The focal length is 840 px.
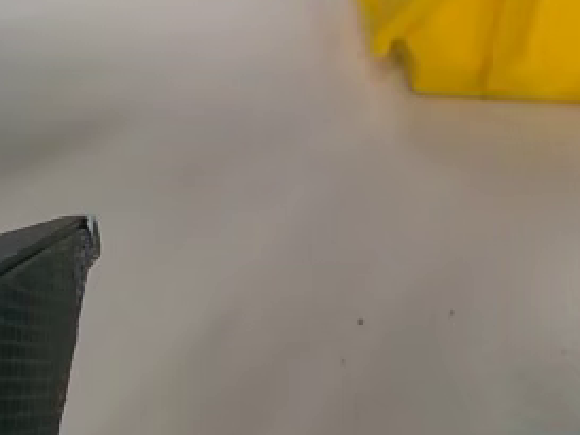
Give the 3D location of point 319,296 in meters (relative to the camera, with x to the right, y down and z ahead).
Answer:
(0.010, 0.024, 0.262)

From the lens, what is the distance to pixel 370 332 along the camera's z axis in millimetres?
252

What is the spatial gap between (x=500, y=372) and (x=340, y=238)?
72 millimetres

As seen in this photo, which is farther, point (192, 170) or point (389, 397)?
point (192, 170)

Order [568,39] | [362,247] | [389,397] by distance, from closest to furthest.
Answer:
[389,397]
[362,247]
[568,39]

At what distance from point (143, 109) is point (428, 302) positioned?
0.145 meters

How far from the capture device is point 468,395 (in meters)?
0.235

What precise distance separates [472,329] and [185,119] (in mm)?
146

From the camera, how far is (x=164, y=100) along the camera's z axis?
0.346m

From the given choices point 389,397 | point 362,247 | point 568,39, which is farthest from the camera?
point 568,39

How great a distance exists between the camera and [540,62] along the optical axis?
1.195 ft

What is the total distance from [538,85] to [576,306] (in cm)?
13.7

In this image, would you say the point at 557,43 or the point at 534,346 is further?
the point at 557,43

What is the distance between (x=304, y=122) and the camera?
34.5 cm

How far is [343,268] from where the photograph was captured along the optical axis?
27.3 centimetres

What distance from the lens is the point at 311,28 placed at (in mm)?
417

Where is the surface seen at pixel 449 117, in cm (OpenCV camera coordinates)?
(6.9, -4.3, 36.0)

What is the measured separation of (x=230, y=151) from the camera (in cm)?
32.2

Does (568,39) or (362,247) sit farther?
(568,39)

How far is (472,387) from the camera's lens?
0.237 m

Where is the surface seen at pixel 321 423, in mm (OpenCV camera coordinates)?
(9, 54, 223)

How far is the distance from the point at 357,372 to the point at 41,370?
16.1 centimetres

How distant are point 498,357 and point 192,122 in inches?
6.12
